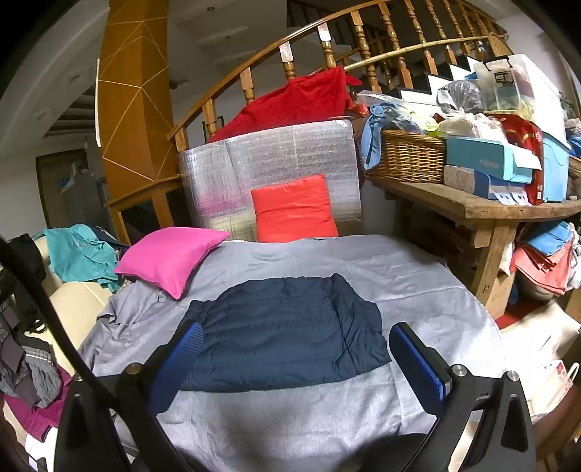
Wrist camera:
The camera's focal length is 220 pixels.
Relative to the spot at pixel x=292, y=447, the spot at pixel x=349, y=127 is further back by 72.0 cm.
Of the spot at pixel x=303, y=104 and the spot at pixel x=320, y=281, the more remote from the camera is the spot at pixel x=303, y=104.
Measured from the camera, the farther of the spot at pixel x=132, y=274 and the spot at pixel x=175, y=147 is the spot at pixel x=175, y=147.
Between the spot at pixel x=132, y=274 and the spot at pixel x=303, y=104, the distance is 114.2 cm.
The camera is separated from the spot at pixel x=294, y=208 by 109.0 cm.
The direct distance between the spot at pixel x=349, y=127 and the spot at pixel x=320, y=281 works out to 85.9 cm.
